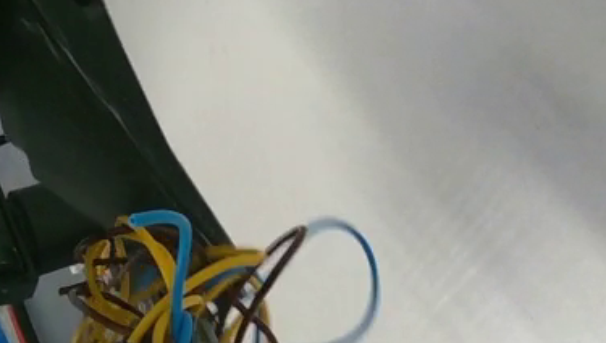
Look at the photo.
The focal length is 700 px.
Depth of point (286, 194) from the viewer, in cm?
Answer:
31.2
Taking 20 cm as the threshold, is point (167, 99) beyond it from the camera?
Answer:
Yes
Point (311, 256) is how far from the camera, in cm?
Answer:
30.8
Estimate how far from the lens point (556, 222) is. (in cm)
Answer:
21.3
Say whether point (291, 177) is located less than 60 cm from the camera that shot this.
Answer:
Yes
